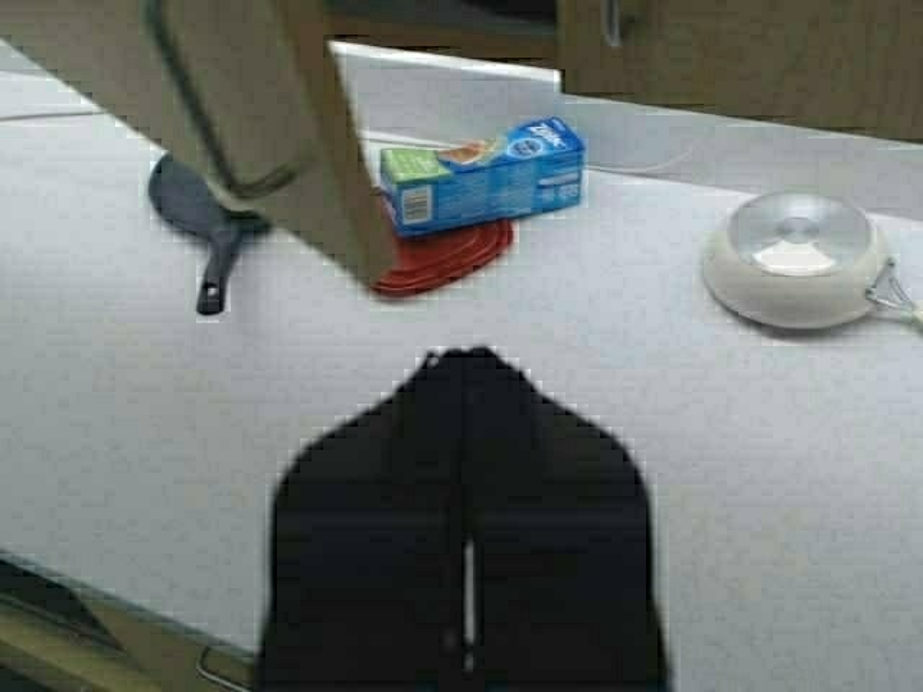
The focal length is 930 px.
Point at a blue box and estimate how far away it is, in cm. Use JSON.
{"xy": [527, 172], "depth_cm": 82.6}
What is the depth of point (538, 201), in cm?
85.4
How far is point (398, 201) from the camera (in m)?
0.804
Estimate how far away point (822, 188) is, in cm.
81.0
